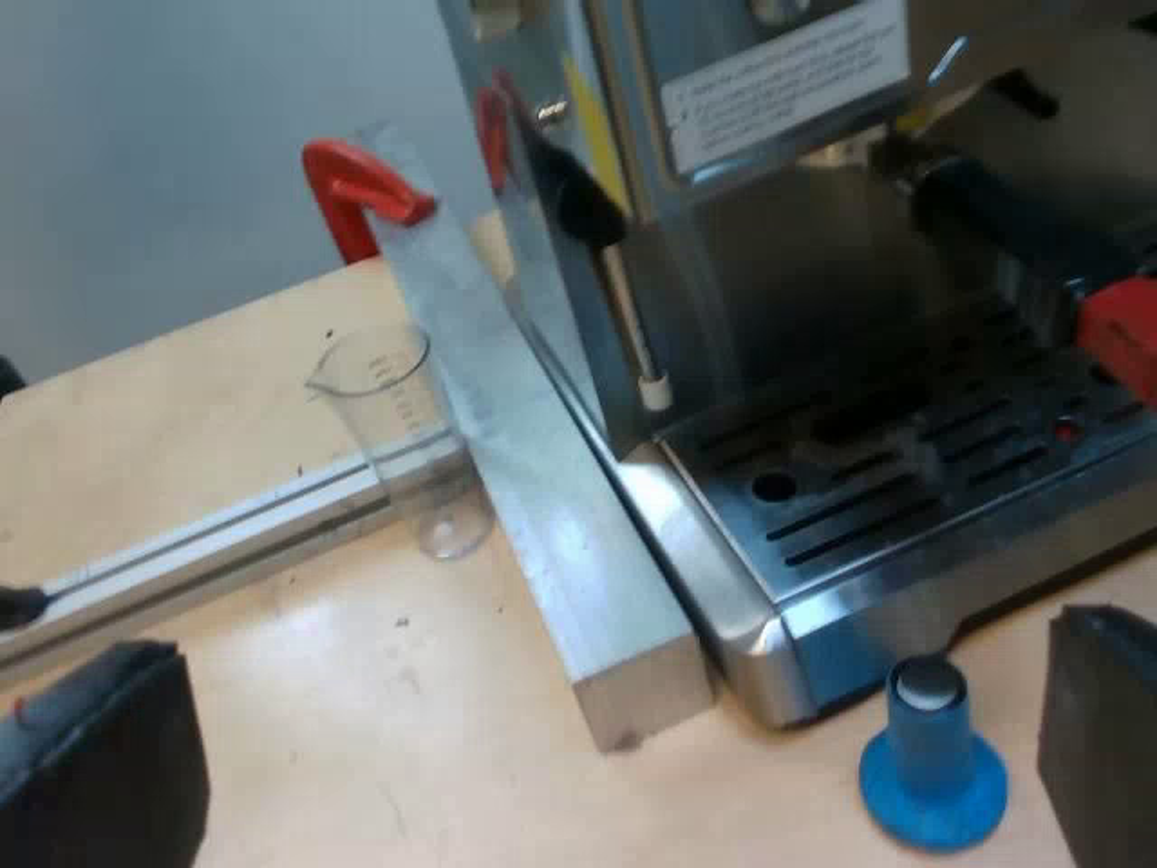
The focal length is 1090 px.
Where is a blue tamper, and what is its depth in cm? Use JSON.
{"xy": [931, 760], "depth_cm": 35.9}
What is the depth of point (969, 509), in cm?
41.6
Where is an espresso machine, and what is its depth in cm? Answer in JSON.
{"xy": [796, 308], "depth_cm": 47.2}
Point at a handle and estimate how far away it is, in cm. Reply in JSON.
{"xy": [1004, 217], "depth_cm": 30.7}
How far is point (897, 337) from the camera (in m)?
0.497
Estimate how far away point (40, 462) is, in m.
0.681
